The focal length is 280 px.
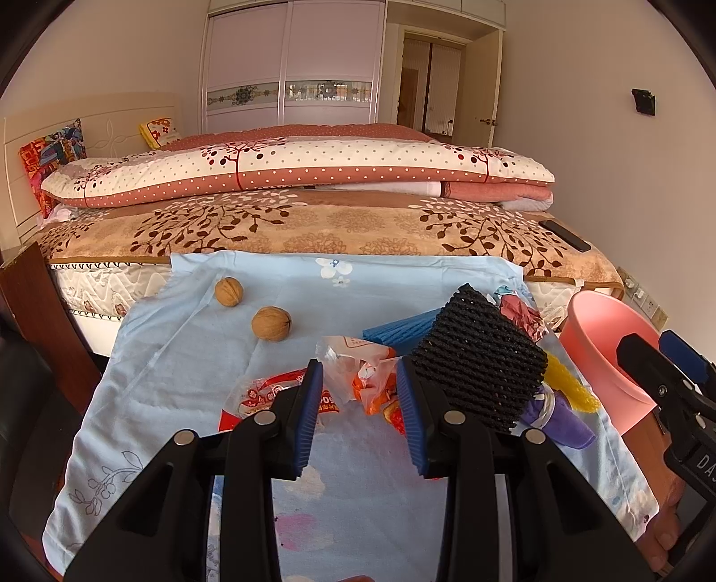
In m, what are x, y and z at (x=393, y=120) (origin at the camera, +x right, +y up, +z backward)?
(0.388, 1.969, -2.636)

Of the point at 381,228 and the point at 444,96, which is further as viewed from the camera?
the point at 444,96

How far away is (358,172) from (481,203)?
342mm

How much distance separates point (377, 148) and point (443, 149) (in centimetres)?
15.8

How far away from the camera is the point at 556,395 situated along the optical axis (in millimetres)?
177

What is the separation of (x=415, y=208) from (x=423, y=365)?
1.479 feet

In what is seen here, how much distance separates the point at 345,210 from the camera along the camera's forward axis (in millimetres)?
530

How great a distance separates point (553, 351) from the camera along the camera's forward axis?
25.8 cm

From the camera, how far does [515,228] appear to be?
534 millimetres

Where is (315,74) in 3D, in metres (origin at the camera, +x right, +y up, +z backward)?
(-0.397, 2.009, -1.885)

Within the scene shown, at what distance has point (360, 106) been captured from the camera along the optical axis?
209.9cm

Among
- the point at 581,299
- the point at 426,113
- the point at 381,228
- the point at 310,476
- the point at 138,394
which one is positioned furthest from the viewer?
the point at 426,113

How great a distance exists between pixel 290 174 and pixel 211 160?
219 mm

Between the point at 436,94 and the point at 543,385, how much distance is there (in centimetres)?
375.6

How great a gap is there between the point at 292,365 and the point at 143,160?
0.842 m

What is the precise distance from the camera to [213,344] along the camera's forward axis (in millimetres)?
246

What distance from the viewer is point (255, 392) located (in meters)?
0.190

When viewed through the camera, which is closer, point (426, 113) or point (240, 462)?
point (240, 462)

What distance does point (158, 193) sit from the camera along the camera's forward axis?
56.5 cm

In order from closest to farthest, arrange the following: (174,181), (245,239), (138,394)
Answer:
(138,394), (245,239), (174,181)

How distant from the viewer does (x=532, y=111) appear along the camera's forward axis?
1.488 meters

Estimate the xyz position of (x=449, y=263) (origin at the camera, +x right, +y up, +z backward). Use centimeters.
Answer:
(13.3, 4.8, -39.1)

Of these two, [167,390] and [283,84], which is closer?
[167,390]
